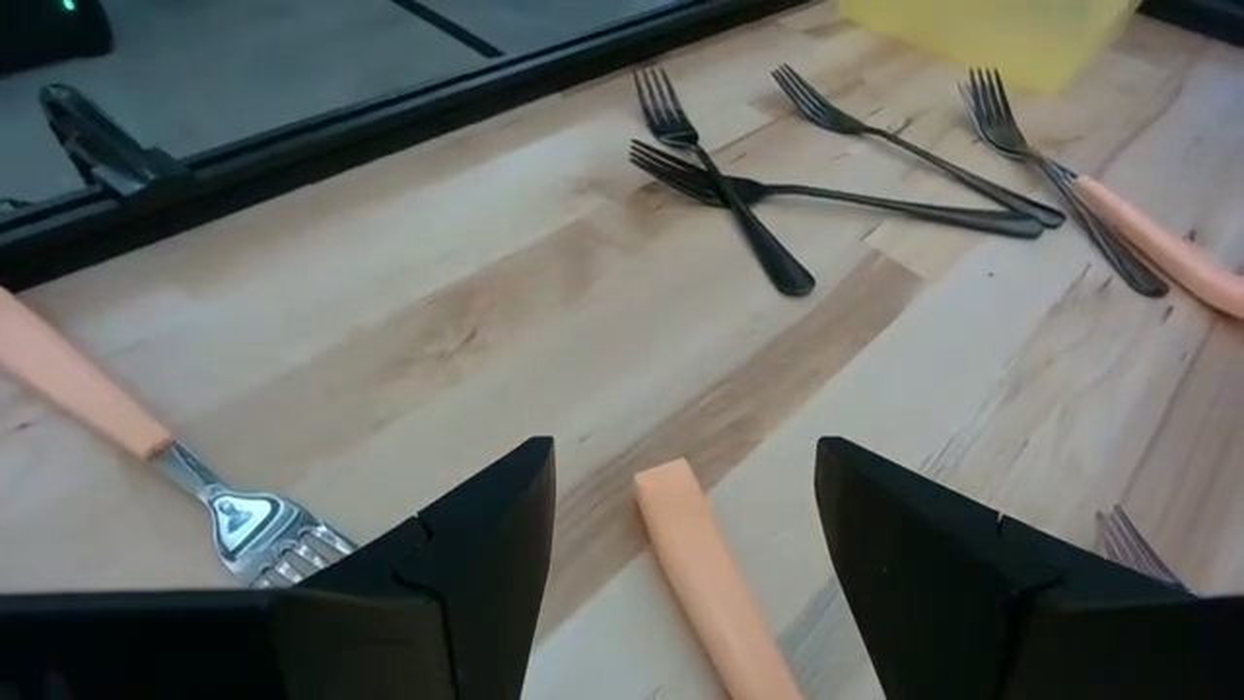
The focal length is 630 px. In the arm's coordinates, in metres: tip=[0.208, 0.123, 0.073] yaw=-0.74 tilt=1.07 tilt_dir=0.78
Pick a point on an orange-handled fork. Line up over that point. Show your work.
Orange-handled fork: at (704, 572)
Where the gripper would land: (635, 629)
Gap right in the image ~ 0.018 m
Gap up in the image ~ 0.013 m
Image right, in the arm's axes = (cos(yaw), sin(yaw)) = (cos(-0.74), sin(-0.74)) = (0.738, -0.674)
Image up, in the arm's axes = (-sin(yaw), cos(yaw)) = (0.674, 0.738)
Move = gap right * image right + gap up * image up = 0.018 * (0.738, -0.674) + 0.013 * (0.674, 0.738) = (0.022, -0.003) m
Goal = tip + move = (0.208, 0.123) + (0.022, -0.003) = (0.230, 0.120) m
Length of the move = sqrt(0.022**2 + (-0.003)**2) = 0.022 m
Lined up to begin with (within 0.02 m)? 0.022 >= 0.02, so no
